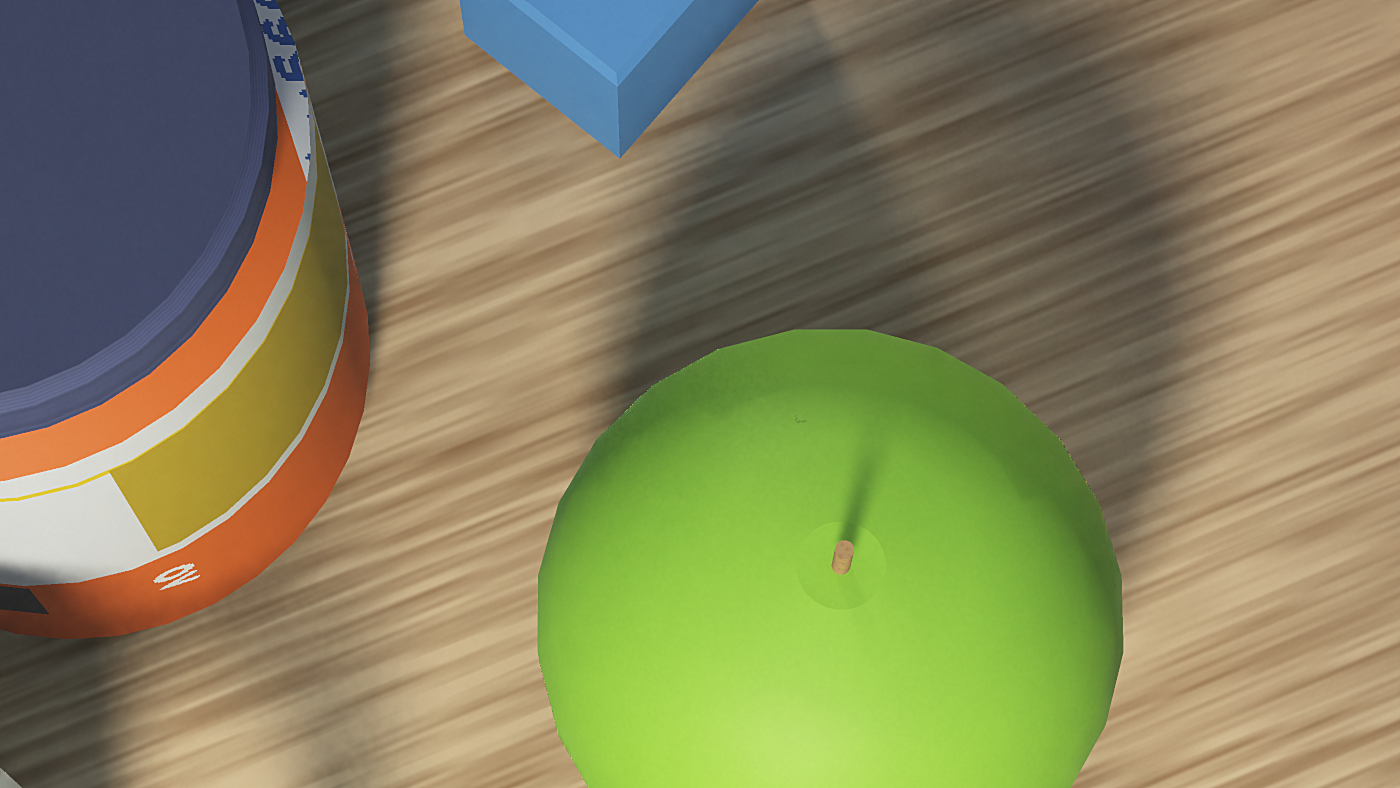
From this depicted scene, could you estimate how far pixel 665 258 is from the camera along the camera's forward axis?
1.988 feet

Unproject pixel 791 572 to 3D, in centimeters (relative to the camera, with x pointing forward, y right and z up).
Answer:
(51.6, 1.2, -2.4)

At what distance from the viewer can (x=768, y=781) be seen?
518mm

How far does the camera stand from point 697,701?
1.700 feet

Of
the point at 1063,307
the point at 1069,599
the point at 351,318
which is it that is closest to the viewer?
the point at 1069,599

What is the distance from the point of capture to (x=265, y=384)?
513 mm

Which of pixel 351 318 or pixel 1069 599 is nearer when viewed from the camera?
pixel 1069 599

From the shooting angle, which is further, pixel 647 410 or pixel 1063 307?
pixel 1063 307

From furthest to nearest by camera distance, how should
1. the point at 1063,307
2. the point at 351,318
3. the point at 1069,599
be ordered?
the point at 1063,307
the point at 351,318
the point at 1069,599

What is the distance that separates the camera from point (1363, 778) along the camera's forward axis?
587 mm

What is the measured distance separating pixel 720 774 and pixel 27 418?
0.11 metres

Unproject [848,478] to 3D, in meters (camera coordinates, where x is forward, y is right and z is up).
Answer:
(0.520, 0.020, -0.011)

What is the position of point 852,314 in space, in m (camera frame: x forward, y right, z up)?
(0.604, 0.024, 0.012)

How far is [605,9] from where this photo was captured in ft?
1.89

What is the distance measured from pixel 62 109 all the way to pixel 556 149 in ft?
0.48

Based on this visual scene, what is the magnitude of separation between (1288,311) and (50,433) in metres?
0.21

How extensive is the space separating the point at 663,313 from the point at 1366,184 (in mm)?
112

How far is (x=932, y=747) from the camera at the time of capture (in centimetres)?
51.7

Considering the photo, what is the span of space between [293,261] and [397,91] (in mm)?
121

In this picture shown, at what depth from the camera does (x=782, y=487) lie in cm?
52.0

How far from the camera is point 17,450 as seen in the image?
0.48m

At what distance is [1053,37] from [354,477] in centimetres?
13.0
